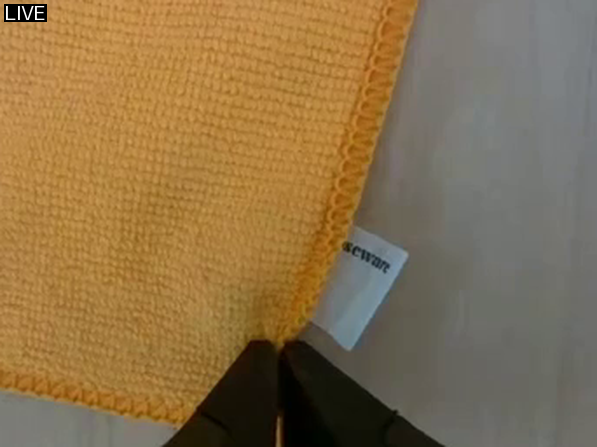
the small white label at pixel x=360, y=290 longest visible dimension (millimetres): 21
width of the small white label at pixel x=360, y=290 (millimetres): 10
